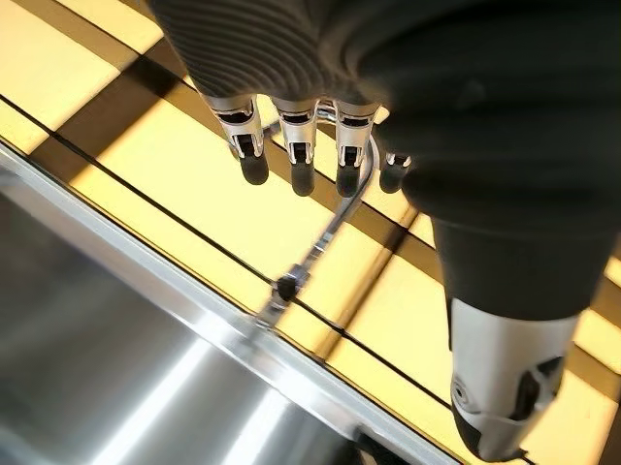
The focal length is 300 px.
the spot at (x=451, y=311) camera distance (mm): 82
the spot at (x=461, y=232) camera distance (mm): 67
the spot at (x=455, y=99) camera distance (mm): 54
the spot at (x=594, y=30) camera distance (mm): 42
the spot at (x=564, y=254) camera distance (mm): 60
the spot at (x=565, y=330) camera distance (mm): 70
